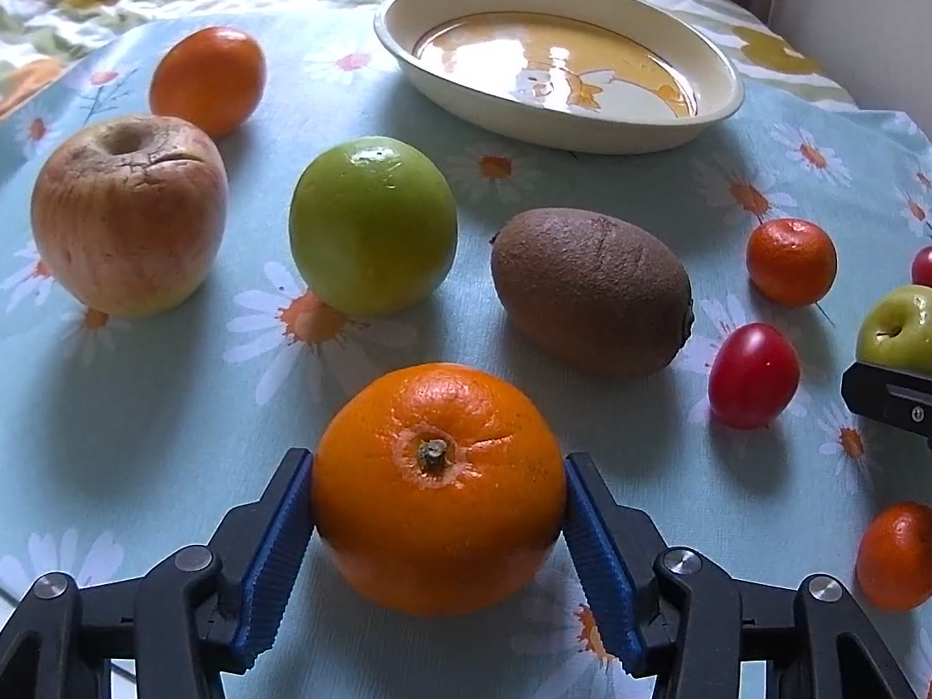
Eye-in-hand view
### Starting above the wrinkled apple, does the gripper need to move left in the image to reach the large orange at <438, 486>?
No

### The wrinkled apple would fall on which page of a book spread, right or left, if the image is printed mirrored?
Right

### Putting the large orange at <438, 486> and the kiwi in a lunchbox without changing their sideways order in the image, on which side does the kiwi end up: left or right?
Right

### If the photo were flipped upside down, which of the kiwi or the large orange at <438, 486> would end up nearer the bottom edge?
The kiwi

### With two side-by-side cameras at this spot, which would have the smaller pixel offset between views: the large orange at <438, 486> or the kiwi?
The kiwi

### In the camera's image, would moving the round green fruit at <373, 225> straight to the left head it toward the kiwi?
No

